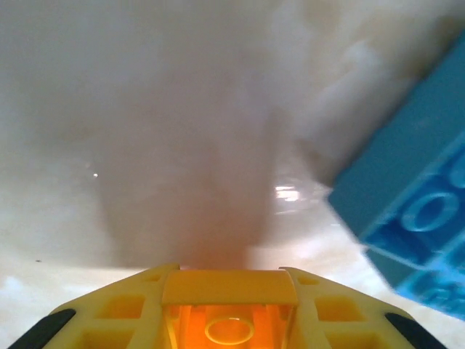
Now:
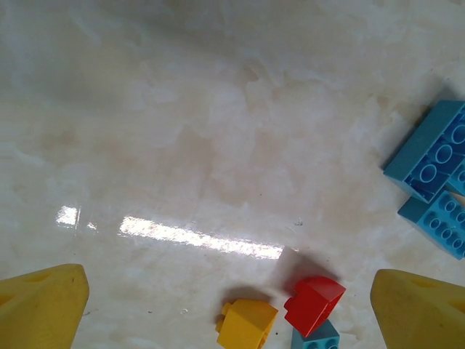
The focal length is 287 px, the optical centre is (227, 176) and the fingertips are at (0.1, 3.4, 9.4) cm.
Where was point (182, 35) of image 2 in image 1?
out of view
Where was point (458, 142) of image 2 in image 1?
out of view
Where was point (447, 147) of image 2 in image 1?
out of view
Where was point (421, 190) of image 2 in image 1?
[409, 240]
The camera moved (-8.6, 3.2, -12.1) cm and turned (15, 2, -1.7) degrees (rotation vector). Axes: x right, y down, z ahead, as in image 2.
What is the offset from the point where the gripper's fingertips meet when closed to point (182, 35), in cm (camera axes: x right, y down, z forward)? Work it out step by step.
Match in image 1: out of view, so can't triangulate
Depth by eye ≈ 15.7 cm
Right of the camera = (x - centre x) * depth / focal length = (182 - 227) * 15.7 / 287 = -2.5 cm
Down from the camera = (y - centre y) * depth / focal length = (35 - 176) * 15.7 / 287 = -7.7 cm
Offset = (right, down, depth) - fingertips = (-2.5, -7.7, 15.7) - (0.1, 3.4, 9.4) = (-2.6, -11.1, 6.3) cm
Between the fingers? no
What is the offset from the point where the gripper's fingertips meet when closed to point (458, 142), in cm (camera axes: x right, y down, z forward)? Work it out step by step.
Match in image 1: out of view, so can't triangulate
Depth by eye ≈ 18.9 cm
Right of the camera ≈ 15.4 cm
Down from the camera ≈ -2.3 cm
Offset = (right, down, depth) - fingertips = (15.4, -2.3, 18.9) - (0.1, 3.4, 9.4) = (15.3, -5.7, 9.5) cm
Between the fingers? no
